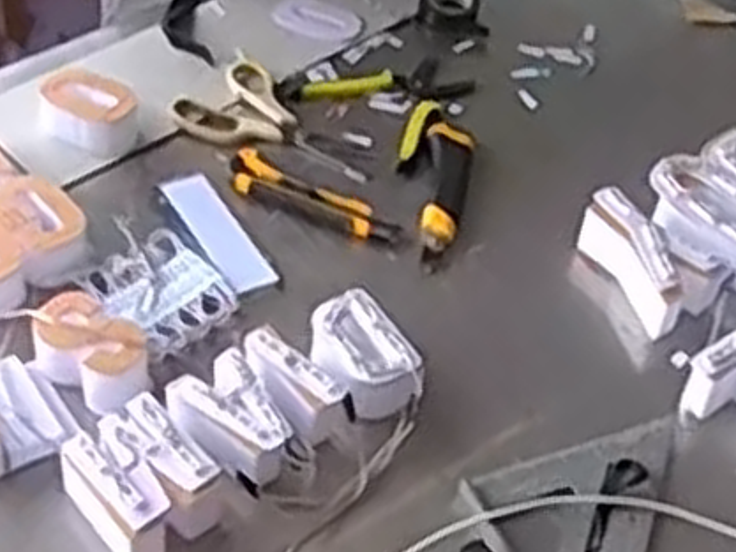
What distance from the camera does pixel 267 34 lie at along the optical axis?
49.79 inches

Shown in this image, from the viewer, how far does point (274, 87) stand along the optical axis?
1.198m

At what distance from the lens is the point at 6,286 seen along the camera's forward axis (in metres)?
0.975

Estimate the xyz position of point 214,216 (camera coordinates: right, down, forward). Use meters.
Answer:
(-0.127, -0.050, 1.066)

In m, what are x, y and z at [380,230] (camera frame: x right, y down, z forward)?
(0.009, -0.039, 1.071)

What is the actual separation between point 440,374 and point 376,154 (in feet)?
0.820

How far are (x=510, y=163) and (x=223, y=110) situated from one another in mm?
260

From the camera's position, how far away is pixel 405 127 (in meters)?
1.170

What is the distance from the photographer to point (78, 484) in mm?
846

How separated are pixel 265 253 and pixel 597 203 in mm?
278

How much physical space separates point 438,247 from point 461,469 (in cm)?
21.6

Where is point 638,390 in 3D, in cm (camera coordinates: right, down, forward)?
(20.0, 8.4, 98.9)

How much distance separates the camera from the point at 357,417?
0.923m

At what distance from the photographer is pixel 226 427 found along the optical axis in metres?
0.872

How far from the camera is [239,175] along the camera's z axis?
3.581ft

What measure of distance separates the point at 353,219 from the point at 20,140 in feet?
0.980

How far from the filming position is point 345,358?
0.936 m

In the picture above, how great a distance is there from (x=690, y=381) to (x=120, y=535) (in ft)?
1.413
